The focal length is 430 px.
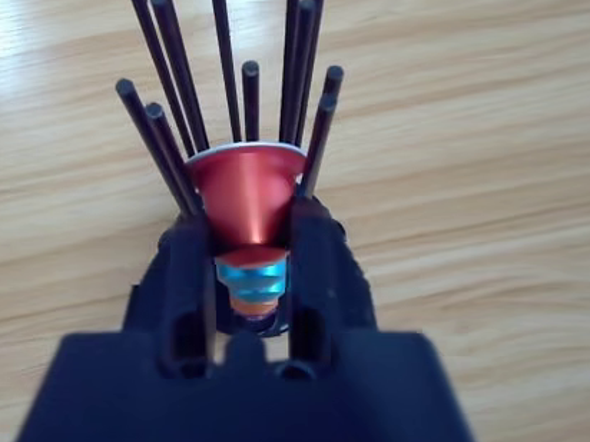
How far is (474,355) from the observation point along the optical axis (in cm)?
26.8

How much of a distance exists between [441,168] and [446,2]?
14.5 centimetres

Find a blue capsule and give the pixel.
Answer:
(251, 269)

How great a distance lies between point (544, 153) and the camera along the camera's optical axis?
1.039 ft

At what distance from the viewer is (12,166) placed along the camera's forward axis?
28.6 cm

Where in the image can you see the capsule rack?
(224, 62)

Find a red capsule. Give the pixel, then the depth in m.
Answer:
[248, 195], 0.115 m

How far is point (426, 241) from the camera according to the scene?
0.953ft

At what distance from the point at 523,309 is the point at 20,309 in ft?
1.047

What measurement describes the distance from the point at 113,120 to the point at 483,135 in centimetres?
26.6

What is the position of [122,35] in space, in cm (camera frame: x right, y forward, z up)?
(-13.5, 32.7, 14.6)

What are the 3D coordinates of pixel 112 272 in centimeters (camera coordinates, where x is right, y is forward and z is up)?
(-12.0, 26.8, -3.4)

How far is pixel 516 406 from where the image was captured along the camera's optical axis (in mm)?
260

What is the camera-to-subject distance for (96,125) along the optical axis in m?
0.301

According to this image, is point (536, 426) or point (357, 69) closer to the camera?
point (536, 426)

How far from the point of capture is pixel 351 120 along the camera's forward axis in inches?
12.45

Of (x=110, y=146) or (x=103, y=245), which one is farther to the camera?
(x=110, y=146)

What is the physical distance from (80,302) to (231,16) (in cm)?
24.5

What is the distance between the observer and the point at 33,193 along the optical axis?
281mm
